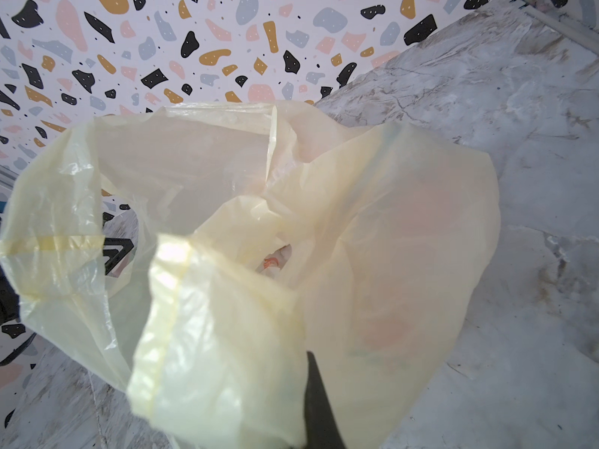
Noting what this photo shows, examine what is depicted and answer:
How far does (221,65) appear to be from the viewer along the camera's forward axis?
513 mm

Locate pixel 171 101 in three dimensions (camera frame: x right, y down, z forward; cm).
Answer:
(-28.8, -25.9, 56.6)

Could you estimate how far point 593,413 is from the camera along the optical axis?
0.17 m

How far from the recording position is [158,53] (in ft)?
1.62

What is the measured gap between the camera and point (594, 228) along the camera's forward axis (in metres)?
0.22

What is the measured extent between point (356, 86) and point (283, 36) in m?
0.17

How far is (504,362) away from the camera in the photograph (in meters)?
0.20

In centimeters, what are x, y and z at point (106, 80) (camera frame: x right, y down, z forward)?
(-40.6, -28.4, 53.0)

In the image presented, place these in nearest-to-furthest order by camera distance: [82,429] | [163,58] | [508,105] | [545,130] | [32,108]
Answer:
[545,130], [508,105], [82,429], [163,58], [32,108]

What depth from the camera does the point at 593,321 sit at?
0.628 ft

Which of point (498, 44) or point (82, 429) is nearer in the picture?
point (498, 44)

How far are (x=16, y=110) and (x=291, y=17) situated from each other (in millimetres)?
643

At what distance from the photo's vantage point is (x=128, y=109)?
22.73 inches

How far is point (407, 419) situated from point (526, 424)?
0.08 m

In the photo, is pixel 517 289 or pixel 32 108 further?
pixel 32 108

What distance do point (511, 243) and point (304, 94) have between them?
466 mm

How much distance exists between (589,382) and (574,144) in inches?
8.40

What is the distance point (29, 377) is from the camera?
61.9 cm

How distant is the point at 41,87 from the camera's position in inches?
21.02

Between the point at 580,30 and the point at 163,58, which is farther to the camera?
the point at 163,58

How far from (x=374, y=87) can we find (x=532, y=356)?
43.2cm

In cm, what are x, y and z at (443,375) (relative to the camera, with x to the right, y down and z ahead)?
(12.6, 12.3, 22.0)

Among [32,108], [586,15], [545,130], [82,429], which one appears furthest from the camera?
[32,108]
